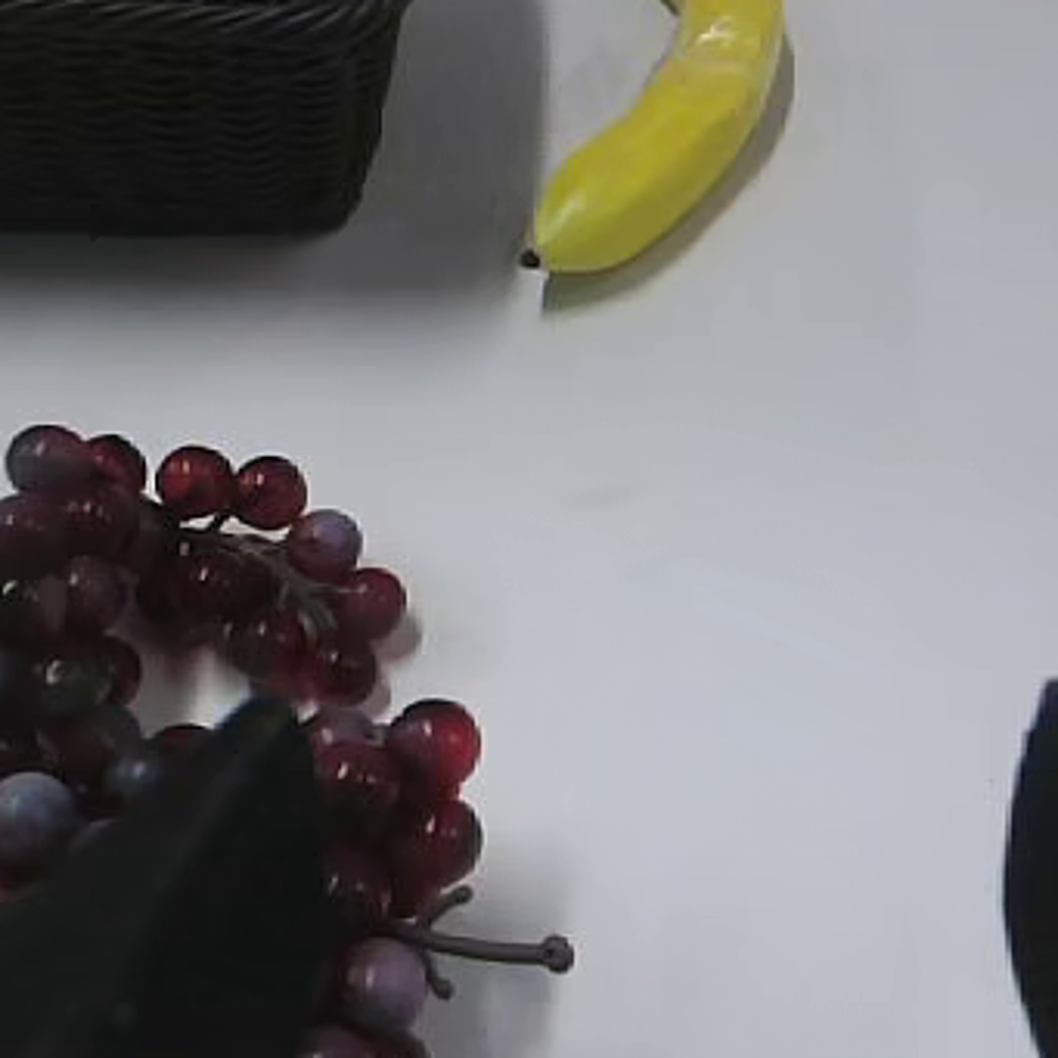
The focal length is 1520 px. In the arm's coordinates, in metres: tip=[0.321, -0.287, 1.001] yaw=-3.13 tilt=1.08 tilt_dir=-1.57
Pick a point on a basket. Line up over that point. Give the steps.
Basket: at (51, 13)
Spot straight below the gripper: below the picture
Offset right in the picture ≈ -0.140 m
Offset up in the picture ≈ 0.260 m
Picture right, in the arm's axes = (cos(yaw), sin(yaw)) = (cos(-3.13), sin(-3.13)) = (-1.000, -0.012)
Picture up, in the arm's axes = (-sin(yaw), cos(yaw)) = (0.012, -1.000)
Move = offset right * picture right + offset up * picture up = -0.140 * (-1.000, -0.012) + 0.260 * (0.012, -1.000) = (0.143, -0.258) m
Goal = tip + move = (0.321, -0.287) + (0.143, -0.258) = (0.464, -0.545) m
Distance to move = sqrt(0.143^2 + (-0.258)^2) = 0.295 m
Lined up before the move (within 0.02 m)? 0.295 >= 0.02, so no
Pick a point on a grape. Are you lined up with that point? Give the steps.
Grape: at (72, 681)
Spot straight below the gripper: below the picture
Offset right in the picture ≈ -0.120 m
Offset up in the picture ≈ 0.112 m
Picture right, in the arm's axes = (cos(yaw), sin(yaw)) = (cos(-3.13), sin(-3.13)) = (-1.000, -0.012)
Picture up, in the arm's axes = (-sin(yaw), cos(yaw)) = (0.012, -1.000)
Move = offset right * picture right + offset up * picture up = -0.120 * (-1.000, -0.012) + 0.112 * (0.012, -1.000) = (0.121, -0.111) m
Goal = tip + move = (0.321, -0.287) + (0.121, -0.111) = (0.442, -0.398) m
Distance to move = sqrt(0.121^2 + (-0.111)^2) = 0.164 m
Lined up (within 0.02 m)? 0.164 >= 0.02, so no
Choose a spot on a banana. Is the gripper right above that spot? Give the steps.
Banana: at (671, 91)
Spot straight below the gripper: below the picture
Offset right in the picture ≈ 0.008 m
Offset up in the picture ≈ 0.328 m
Picture right, in the arm's axes = (cos(yaw), sin(yaw)) = (cos(-3.13), sin(-3.13)) = (-1.000, -0.012)
Picture up, in the arm's axes = (-sin(yaw), cos(yaw)) = (0.012, -1.000)
Move = offset right * picture right + offset up * picture up = 0.008 * (-1.000, -0.012) + 0.328 * (0.012, -1.000) = (-0.004, -0.328) m
Goal = tip + move = (0.321, -0.287) + (-0.004, -0.328) = (0.317, -0.615) m
Distance to move = sqrt((-0.004)^2 + (-0.328)^2) = 0.328 m
Lined up (within 0.02 m)? 0.328 >= 0.02, so no
